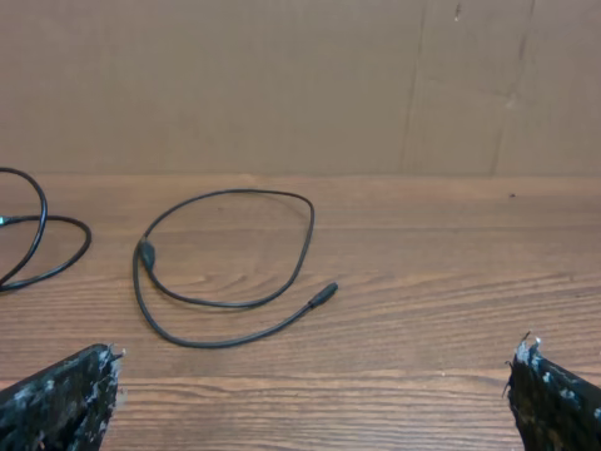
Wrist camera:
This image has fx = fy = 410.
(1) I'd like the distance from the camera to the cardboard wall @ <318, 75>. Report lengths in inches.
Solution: Somewhere near 22.0 inches.
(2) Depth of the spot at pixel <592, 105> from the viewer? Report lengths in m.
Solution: Looks like 0.576 meters.
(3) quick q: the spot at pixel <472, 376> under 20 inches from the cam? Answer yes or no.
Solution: yes
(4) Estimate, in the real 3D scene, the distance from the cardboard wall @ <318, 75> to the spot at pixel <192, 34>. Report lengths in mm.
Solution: Roughly 173 millimeters in a straight line.
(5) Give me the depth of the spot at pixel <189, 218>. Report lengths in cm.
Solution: It's roughly 50.3 centimeters from the lens.
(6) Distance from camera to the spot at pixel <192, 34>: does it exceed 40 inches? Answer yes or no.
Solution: no
